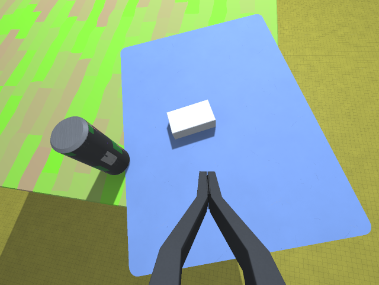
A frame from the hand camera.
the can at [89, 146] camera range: 24.8 cm
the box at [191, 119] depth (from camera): 34.5 cm
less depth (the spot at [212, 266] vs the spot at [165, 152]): The spot at [165, 152]
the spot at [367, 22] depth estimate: 151.8 cm
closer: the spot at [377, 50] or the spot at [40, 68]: The spot at [40, 68]
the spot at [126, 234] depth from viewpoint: 115.3 cm
